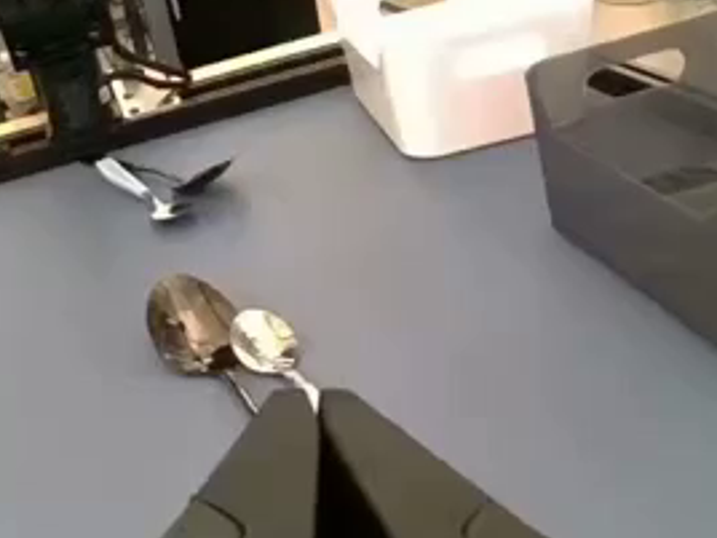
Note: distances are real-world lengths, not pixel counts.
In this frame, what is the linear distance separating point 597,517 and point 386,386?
10.9 centimetres

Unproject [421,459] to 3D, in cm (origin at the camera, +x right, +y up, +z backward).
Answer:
(0.6, -1.8, -8.5)

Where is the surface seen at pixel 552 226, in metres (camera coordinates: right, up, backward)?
(0.101, 0.022, -0.484)

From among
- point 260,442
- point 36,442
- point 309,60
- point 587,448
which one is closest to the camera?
point 260,442

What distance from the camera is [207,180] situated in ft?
1.961

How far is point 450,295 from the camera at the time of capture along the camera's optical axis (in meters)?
0.442

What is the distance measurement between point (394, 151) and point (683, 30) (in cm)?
19.8

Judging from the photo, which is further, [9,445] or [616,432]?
[9,445]

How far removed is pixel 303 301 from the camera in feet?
1.498

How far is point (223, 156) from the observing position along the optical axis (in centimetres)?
66.4

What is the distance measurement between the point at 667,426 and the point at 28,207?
485mm

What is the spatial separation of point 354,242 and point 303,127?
0.210 meters

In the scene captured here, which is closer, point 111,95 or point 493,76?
point 493,76

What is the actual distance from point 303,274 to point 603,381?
0.579ft

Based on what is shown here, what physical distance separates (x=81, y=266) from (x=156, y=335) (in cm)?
13.8

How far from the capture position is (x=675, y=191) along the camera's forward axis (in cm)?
48.7

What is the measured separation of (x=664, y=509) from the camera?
1.007 ft

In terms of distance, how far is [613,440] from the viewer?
0.340 metres

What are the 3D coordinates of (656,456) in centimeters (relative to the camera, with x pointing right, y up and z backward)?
(10.5, -6.8, -32.9)

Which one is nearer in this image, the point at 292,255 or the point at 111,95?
the point at 292,255

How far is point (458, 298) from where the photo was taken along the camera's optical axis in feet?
1.439

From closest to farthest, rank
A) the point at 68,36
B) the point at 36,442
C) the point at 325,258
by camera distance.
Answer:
the point at 36,442 → the point at 325,258 → the point at 68,36

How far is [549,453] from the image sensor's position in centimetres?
33.7
